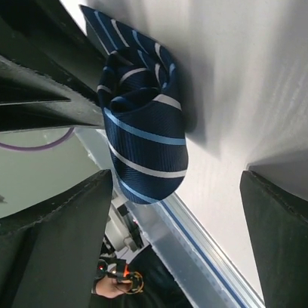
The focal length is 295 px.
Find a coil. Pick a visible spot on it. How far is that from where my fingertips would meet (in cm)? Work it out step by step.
Where the fingertips would meet: pixel (173, 169), depth ≈ 14.9 cm
Coil: pixel (144, 127), depth ≈ 14.1 cm
Ahead = object depth − fingertip depth = 14.1 − 14.9 = -0.8 cm
Right of the fingertips ≈ -1.4 cm
Down from the fingertips ≈ -2.1 cm
Distance = √(ahead² + right² + down²) = √((-0.8)² + (-1.4)² + (-2.1)²) = 2.6 cm
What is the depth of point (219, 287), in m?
0.383
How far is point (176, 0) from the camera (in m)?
0.136
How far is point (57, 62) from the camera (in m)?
0.156
